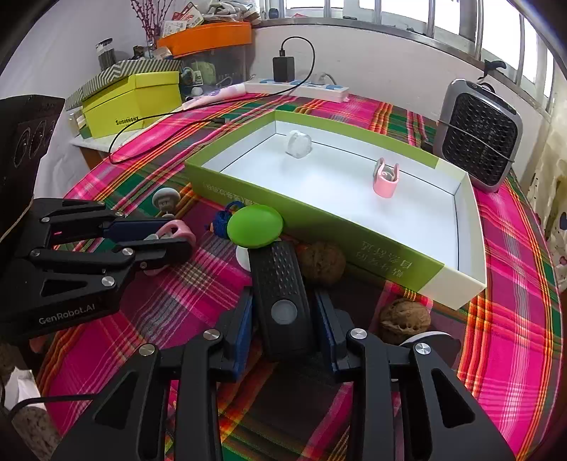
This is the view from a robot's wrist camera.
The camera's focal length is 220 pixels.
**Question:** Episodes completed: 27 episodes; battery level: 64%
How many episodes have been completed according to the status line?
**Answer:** A total of 27 episodes have been completed.

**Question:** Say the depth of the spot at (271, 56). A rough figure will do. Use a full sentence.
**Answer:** In this image, the depth of the spot at (271, 56) is roughly 50 centimeters.

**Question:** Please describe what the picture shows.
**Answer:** The picture shows black gripper parts over a table with a colourful plaid cloth, on which there are a green-and-white tray, brown walnut-like objects and a grey speaker-like device, with boxes and windows in the background.

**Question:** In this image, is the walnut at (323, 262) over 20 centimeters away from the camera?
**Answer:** no

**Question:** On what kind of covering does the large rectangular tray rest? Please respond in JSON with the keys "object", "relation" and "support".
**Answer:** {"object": "large rectangular tray", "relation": "on", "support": "plaid tablecloth"}

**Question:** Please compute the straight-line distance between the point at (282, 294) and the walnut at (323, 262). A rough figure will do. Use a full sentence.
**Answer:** The 3D distance between the point at (282, 294) and the walnut at (323, 262) comes to 3 centimeters.

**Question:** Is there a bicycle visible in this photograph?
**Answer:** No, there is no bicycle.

